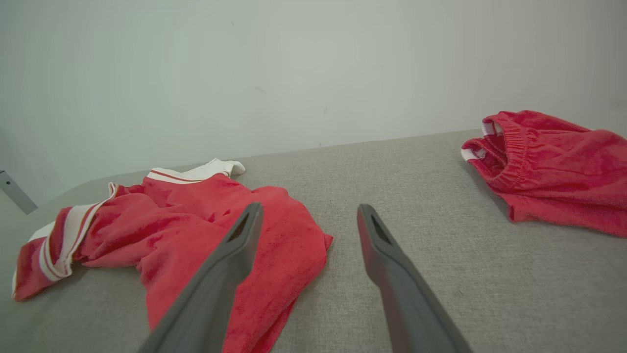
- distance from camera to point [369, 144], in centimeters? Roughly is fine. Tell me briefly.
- From the viewpoint of this photo, point [369, 144] is 41 cm away.
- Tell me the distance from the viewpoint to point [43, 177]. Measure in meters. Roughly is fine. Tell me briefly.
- From the viewpoint of this photo, point [43, 177] is 0.92 m away.
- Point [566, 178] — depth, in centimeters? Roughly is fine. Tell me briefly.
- Along the camera's viewing axis, point [566, 178] is 19 cm out.
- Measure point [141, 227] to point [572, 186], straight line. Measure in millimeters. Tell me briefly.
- A string stretched from point [141, 227] to point [572, 186] would measure 367 mm.
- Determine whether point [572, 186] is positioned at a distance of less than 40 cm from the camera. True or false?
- True.
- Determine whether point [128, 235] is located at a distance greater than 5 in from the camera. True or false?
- True.
